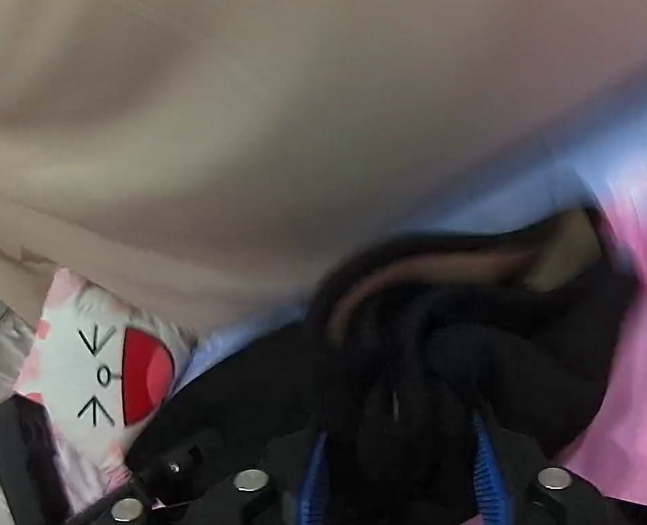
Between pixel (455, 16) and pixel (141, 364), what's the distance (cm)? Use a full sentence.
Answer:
The estimated distance from pixel (141, 364) to pixel (455, 16) is 74.0cm.
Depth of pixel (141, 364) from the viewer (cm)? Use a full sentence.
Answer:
Pixel (141, 364) has a depth from the camera of 72.1cm.
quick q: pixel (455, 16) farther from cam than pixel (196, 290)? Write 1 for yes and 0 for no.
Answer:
0
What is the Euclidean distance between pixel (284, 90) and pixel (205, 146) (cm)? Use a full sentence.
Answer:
Pixel (284, 90) and pixel (205, 146) are 7.8cm apart.
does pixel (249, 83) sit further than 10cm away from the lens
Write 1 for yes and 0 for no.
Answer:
1
